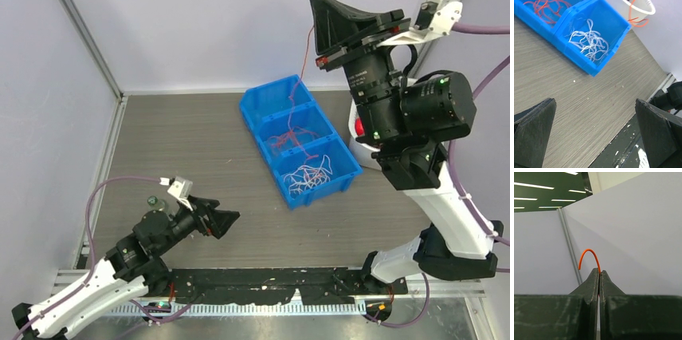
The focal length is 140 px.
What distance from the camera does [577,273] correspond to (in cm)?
100.0

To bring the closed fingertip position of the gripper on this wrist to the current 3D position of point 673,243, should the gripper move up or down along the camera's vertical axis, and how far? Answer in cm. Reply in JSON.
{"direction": "up", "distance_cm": 7.1}

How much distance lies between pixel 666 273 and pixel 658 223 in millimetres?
238

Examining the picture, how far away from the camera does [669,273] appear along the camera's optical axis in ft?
2.088

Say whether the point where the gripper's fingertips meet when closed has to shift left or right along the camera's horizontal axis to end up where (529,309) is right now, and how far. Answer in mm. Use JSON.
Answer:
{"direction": "left", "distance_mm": 18}

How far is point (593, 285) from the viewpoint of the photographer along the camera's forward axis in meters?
0.096

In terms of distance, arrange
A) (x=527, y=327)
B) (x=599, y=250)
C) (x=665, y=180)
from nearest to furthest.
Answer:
(x=527, y=327)
(x=665, y=180)
(x=599, y=250)

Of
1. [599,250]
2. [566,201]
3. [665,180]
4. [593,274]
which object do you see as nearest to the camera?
[593,274]

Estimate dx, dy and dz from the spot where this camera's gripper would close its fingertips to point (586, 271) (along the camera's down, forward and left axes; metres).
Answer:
(0.094, 0.818, 0.081)

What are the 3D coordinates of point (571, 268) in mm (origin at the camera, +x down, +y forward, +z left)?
(88, 975, 184)

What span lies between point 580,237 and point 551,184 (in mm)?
2582

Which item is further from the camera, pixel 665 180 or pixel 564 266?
pixel 564 266

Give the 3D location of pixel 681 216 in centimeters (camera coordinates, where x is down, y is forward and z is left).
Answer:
(-16.1, 54.1, -33.9)

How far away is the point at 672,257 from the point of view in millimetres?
608

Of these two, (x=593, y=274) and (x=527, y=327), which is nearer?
(x=527, y=327)

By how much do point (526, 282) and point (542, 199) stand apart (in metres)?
2.658

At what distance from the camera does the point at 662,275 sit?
660 millimetres

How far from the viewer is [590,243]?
2.874ft

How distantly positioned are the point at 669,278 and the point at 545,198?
301.8 cm

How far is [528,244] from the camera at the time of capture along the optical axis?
29.66 inches

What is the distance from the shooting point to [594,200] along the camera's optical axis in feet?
2.522

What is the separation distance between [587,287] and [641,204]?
62.4cm

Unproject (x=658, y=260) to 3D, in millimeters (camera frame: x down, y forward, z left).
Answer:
(23, 649, -292)

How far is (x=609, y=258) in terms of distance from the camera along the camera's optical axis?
2.682 ft

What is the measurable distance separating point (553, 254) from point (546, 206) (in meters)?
2.524

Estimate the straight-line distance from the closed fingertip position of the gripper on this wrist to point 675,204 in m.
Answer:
0.551

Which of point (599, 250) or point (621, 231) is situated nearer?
point (621, 231)
